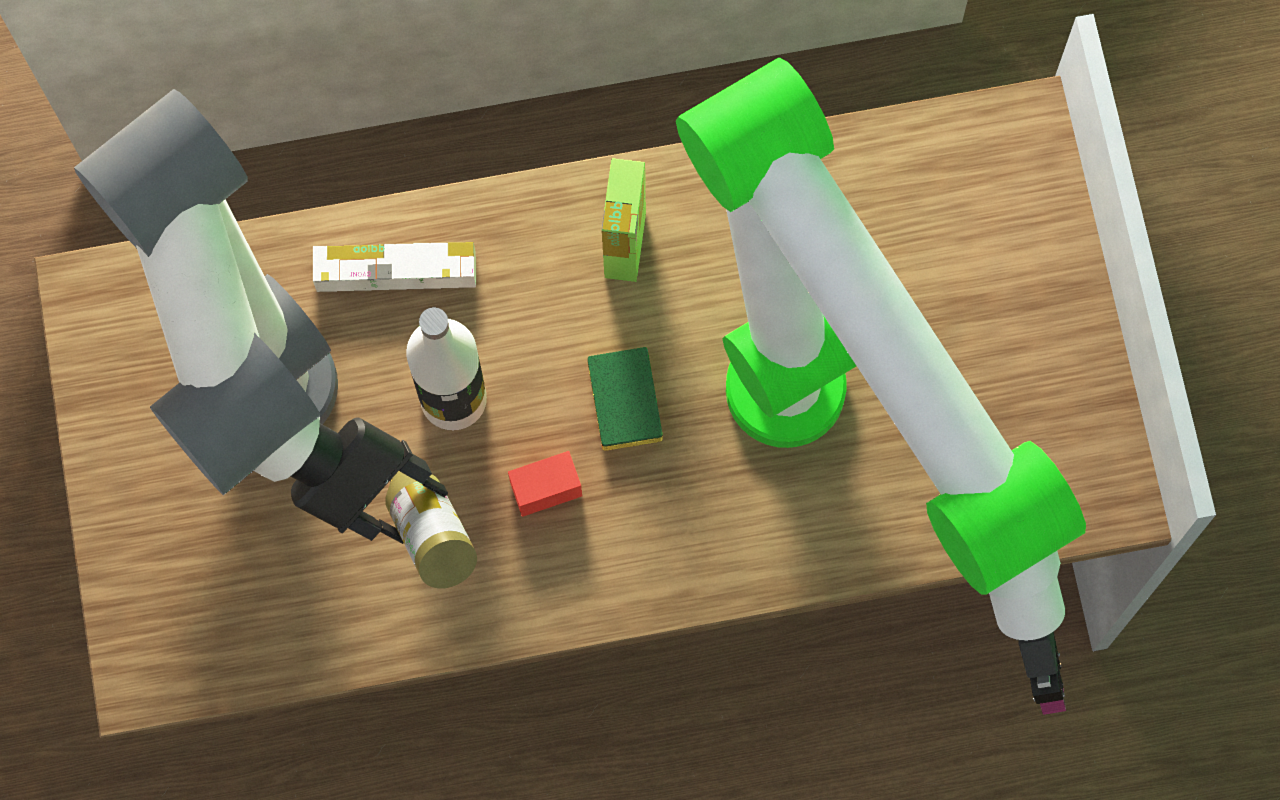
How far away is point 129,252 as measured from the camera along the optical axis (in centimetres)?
336.6

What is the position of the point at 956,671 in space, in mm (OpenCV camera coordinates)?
(421, 361, 3875)

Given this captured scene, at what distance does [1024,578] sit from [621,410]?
0.671 meters

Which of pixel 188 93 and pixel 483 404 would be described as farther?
pixel 188 93

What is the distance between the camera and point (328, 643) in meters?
3.243

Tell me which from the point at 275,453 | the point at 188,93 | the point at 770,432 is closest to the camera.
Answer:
the point at 275,453

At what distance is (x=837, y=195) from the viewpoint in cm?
273.7

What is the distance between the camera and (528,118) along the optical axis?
4086mm

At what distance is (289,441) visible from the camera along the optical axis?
276.3 cm

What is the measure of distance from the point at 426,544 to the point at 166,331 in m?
0.334

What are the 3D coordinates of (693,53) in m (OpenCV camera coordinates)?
(0.074, -0.482, 4.045)

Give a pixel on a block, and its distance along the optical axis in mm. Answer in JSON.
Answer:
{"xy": [545, 483], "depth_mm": 3235}

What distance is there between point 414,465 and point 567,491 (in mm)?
398

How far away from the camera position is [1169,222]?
4.039 metres

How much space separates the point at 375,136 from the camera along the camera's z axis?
4.081 m

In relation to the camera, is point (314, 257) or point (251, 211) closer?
point (314, 257)

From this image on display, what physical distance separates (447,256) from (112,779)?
973 millimetres

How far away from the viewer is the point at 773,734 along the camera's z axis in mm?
3854
